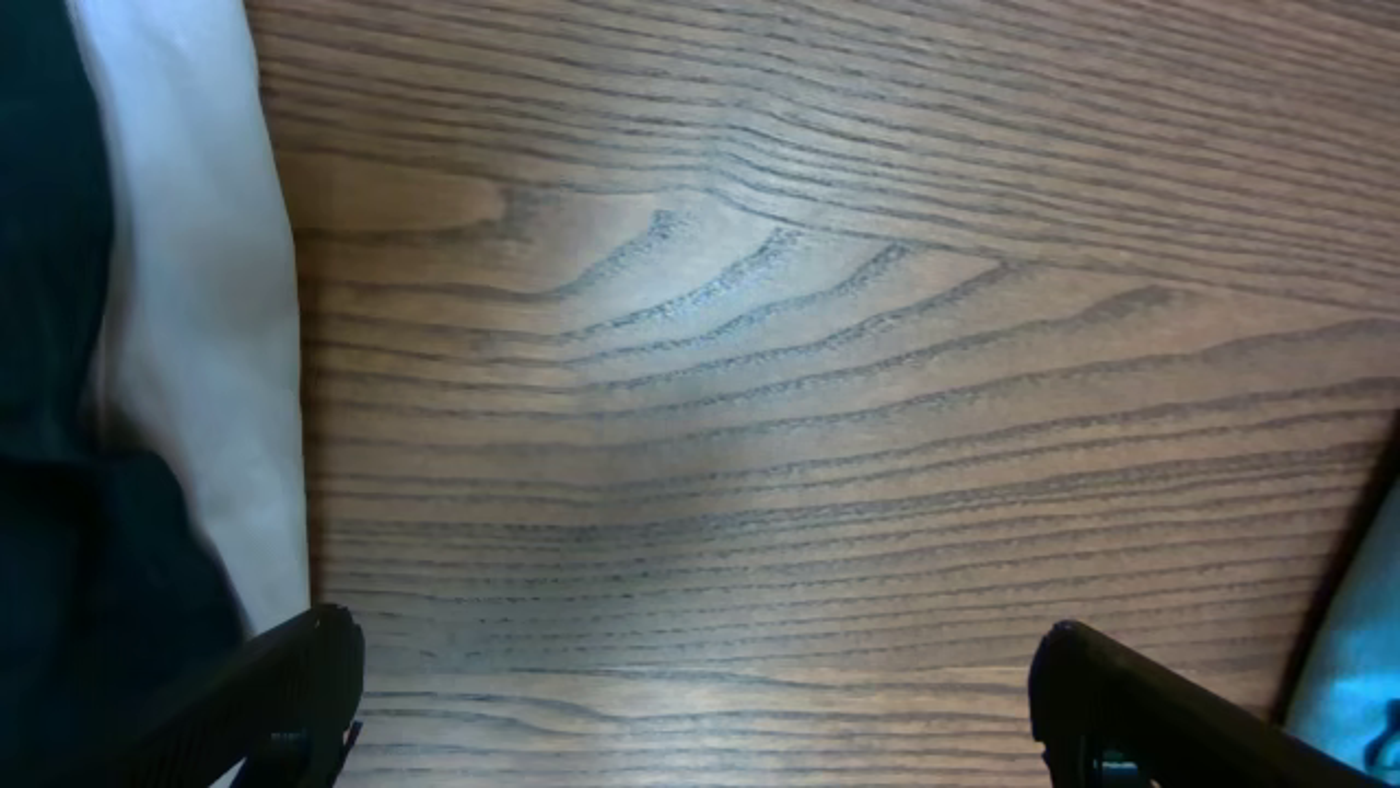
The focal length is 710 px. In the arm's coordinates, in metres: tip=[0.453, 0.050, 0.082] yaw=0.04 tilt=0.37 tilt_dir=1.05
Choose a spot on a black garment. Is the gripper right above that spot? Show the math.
Black garment: at (119, 613)
Going straight down, the gripper lands at: (629, 478)
Error right in the image ≈ -0.103 m
Error up in the image ≈ -0.016 m
Image right, in the arm's axes = (cos(yaw), sin(yaw)) = (cos(0.04), sin(0.04)) = (0.999, 0.040)
Image up, in the arm's axes = (-sin(yaw), cos(yaw)) = (-0.040, 0.999)
Move = error right × image right + error up × image up = -0.103 × (0.999, 0.040) + (-0.016) × (-0.040, 0.999) = (-0.102, -0.020) m
New position = tip + move = (0.453, 0.050) + (-0.102, -0.020) = (0.351, 0.030) m
Length of the move = √((-0.102)² + (-0.020)²) = 0.104 m
Lined up (within 0.02 m)? 0.104 ≥ 0.02, so no
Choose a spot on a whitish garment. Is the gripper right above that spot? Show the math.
Whitish garment: at (197, 362)
Going straight down, the gripper lands at: (629, 478)
Error right in the image ≈ -0.086 m
Error up in the image ≈ 0.033 m
Image right, in the arm's axes = (cos(yaw), sin(yaw)) = (cos(0.04), sin(0.04)) = (0.999, 0.040)
Image up, in the arm's axes = (-sin(yaw), cos(yaw)) = (-0.040, 0.999)
Move = error right × image right + error up × image up = -0.086 × (0.999, 0.040) + 0.033 × (-0.040, 0.999) = (-0.087, 0.030) m
New position = tip + move = (0.453, 0.050) + (-0.087, 0.030) = (0.366, 0.080) m
Length of the move = √((-0.087)² + 0.030²) = 0.092 m
Lined up (within 0.02 m)? 0.092 ≥ 0.02, so no
